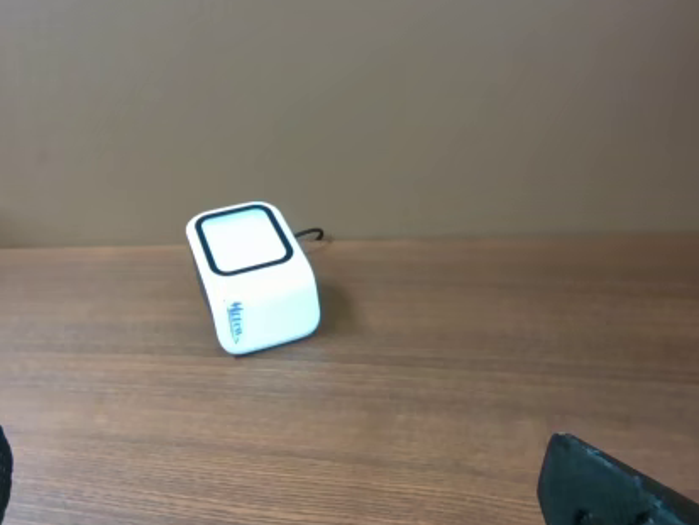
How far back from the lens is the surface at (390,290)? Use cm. Maybe 52.7cm.
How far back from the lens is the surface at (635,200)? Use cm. Maybe 59.3cm.
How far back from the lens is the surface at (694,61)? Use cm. Maybe 53.0cm.
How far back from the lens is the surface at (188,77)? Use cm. Maybe 56.7cm.
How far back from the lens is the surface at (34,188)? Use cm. Maybe 64.5cm.
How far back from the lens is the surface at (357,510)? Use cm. Maybe 30.7cm.
